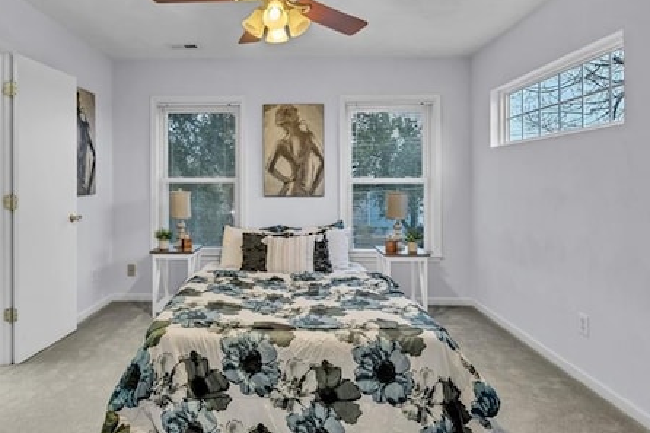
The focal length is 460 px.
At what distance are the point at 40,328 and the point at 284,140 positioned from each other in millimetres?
2664

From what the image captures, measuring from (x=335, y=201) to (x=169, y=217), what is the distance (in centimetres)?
172

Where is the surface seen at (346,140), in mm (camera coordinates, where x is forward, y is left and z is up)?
(4672, -197, 770)

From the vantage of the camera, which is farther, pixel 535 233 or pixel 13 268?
pixel 535 233

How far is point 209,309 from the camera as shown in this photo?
8.36ft

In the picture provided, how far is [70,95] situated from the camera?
3.45 metres

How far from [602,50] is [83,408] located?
3.62m

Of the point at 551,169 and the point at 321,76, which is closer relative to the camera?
the point at 551,169

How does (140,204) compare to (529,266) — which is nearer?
(529,266)

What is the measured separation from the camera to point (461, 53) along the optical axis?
4.51m

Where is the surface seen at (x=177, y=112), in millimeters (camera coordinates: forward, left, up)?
(4624, 1545, 1077)

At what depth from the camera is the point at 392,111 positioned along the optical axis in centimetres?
477

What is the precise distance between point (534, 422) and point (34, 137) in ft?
11.5

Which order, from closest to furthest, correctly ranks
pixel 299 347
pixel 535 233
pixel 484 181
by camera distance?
1. pixel 299 347
2. pixel 535 233
3. pixel 484 181

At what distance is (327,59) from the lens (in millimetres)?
4554

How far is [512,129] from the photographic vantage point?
13.6 feet

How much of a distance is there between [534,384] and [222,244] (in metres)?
2.78

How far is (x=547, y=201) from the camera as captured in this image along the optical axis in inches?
136

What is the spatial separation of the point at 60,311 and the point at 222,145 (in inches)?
84.9

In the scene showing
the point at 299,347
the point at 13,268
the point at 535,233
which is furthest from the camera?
the point at 535,233

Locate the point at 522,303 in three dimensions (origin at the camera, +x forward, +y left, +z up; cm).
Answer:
(383, -150, -66)

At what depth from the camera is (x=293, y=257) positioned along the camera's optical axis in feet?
12.2

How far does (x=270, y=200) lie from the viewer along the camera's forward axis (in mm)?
4646
